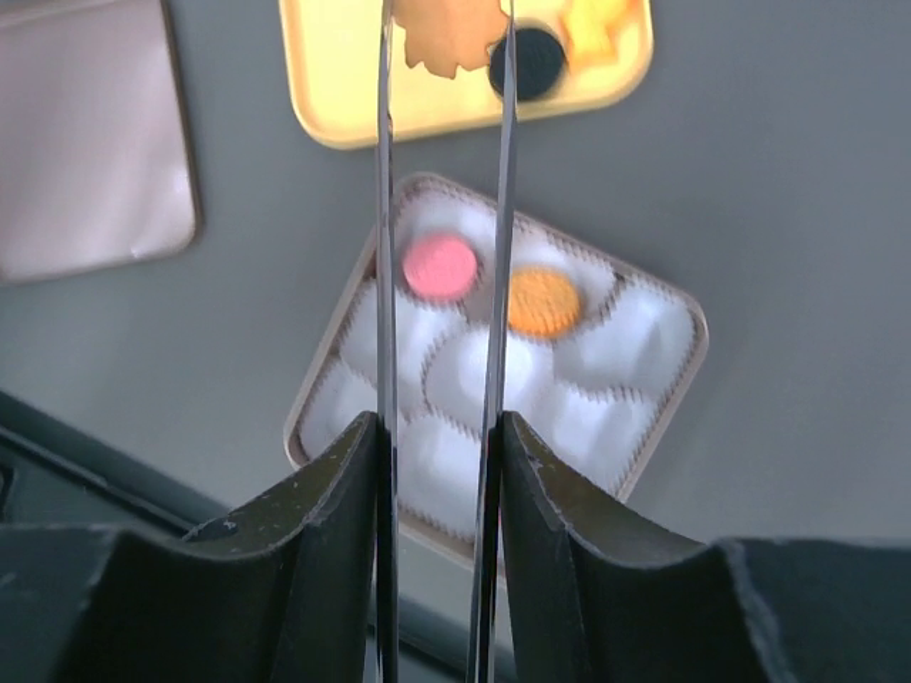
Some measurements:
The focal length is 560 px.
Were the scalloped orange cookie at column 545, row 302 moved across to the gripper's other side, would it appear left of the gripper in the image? yes
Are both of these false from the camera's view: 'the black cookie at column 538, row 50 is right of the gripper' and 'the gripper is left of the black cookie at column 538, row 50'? no
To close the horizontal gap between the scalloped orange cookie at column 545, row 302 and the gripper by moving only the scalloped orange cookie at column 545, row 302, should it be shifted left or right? left
